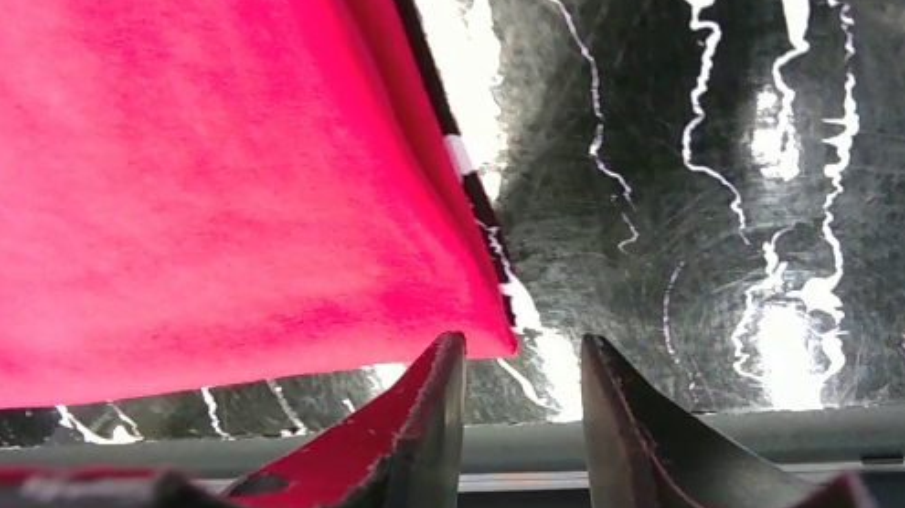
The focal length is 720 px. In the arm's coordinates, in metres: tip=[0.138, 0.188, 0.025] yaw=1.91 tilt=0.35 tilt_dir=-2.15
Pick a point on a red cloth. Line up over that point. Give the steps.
Red cloth: pixel (200, 189)
Going straight down, the gripper lands at: (540, 299)
Error right in the image ≈ -0.073 m
Error up in the image ≈ 0.027 m
Image right, in the arm's axes = (cos(yaw), sin(yaw)) = (cos(1.91), sin(1.91)) = (-0.333, 0.943)
Image up, in the arm's axes = (-sin(yaw), cos(yaw)) = (-0.943, -0.333)
Move = error right × image right + error up × image up = -0.073 × (-0.333, 0.943) + 0.027 × (-0.943, -0.333) = (-0.001, -0.078) m
Target = tip + move = (0.138, 0.188) + (-0.001, -0.078) = (0.137, 0.110) m
Length of the move = √((-0.001)² + (-0.078)²) = 0.078 m
Lined up before moving (within 0.02 m)? 0.078 ≥ 0.02, so no
